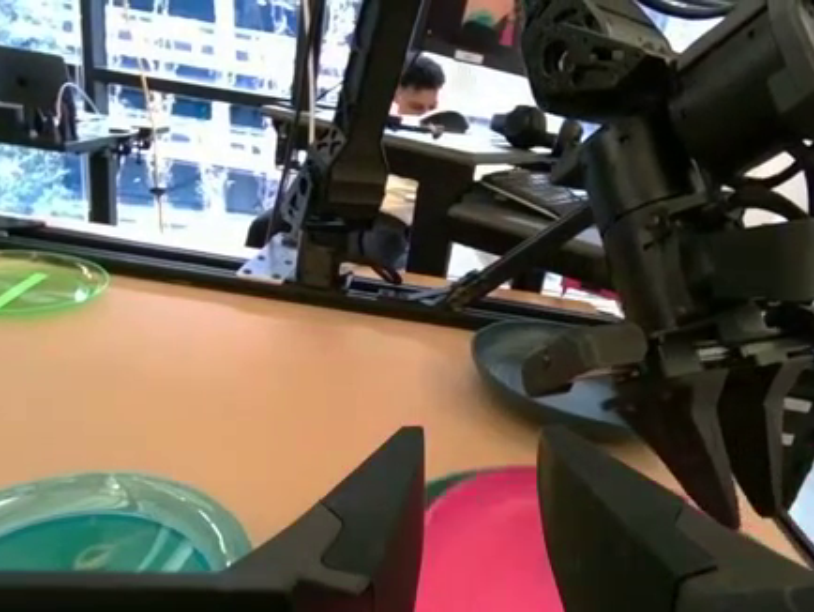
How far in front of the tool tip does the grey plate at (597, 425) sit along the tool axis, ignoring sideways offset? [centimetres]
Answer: 30.4 cm
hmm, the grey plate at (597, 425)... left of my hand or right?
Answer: right
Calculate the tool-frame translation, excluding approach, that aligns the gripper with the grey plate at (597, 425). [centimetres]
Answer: right by 11.8 cm; down by 15.4 cm
